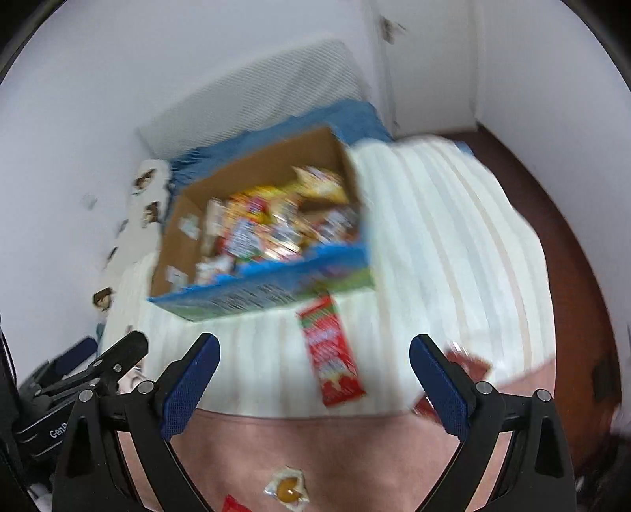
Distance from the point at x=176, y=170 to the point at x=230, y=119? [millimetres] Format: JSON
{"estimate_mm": 504}
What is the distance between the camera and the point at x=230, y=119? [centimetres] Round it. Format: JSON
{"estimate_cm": 132}
